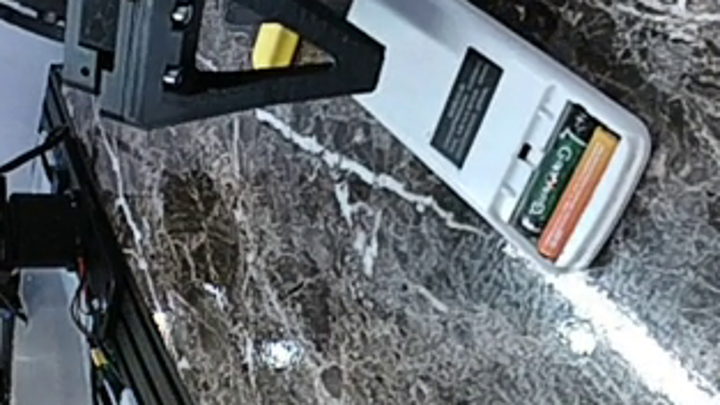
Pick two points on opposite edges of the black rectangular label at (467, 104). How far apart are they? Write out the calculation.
True size ≈ 3.6 cm
Endpoints: (446, 157), (486, 58)
Apparent size = √((486 - 446)² + (157 - 58)²) = 107 px
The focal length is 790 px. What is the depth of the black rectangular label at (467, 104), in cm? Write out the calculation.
Depth = focal length · true size / apparent size = 790 · 3.6 / 107 = 26.6 cm
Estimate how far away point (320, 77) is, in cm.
23.7
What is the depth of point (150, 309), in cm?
49.8
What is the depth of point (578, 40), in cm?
24.7
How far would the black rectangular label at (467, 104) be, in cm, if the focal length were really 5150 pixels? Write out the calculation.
Depth = focal length · true size / apparent size = 5150 · 3.6 / 107 = 173.3 cm
